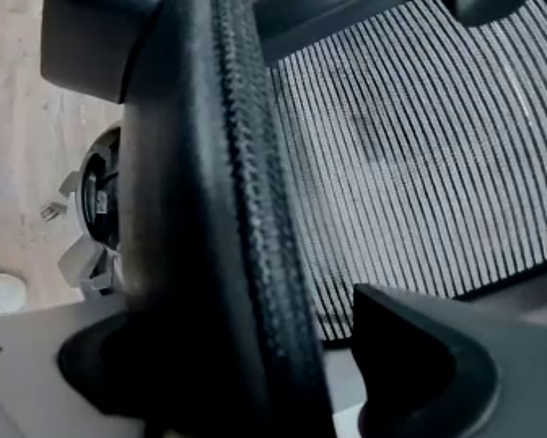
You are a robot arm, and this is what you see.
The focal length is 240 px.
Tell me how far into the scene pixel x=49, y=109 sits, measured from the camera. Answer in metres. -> around 0.669 metres
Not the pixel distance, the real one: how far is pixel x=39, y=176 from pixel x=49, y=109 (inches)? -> around 10.6 inches
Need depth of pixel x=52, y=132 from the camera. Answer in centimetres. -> around 68.2 centimetres
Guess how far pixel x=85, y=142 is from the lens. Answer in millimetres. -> around 776 millimetres
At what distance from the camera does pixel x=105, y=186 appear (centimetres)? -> around 30.2 centimetres
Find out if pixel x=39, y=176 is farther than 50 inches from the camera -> nope
